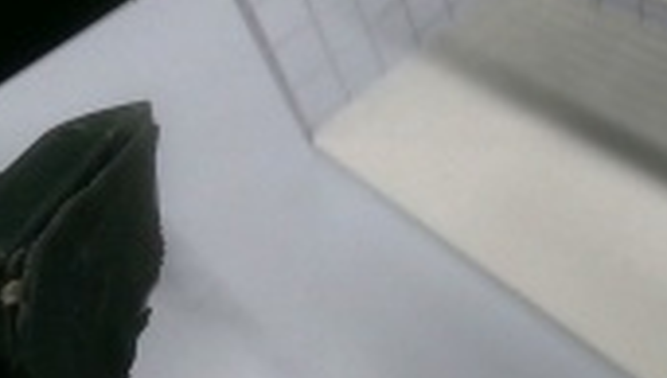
lens-to-pixel x=235, y=259 distance: 41 centimeters
pixel x=247, y=364 depth: 37 centimeters
more remote of pixel x=349, y=161 and pixel x=5, y=329: Pixel x=349, y=161
